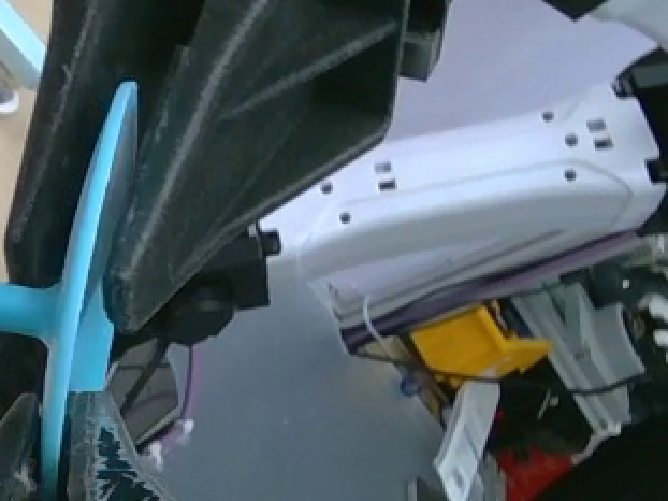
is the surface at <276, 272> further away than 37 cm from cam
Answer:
Yes
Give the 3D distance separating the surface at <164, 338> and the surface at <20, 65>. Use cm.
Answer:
20.0 cm
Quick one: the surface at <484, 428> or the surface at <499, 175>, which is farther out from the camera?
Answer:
The surface at <484, 428>
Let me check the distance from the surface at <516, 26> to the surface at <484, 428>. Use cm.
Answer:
44.3 cm
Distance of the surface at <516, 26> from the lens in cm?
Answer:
70.7 cm
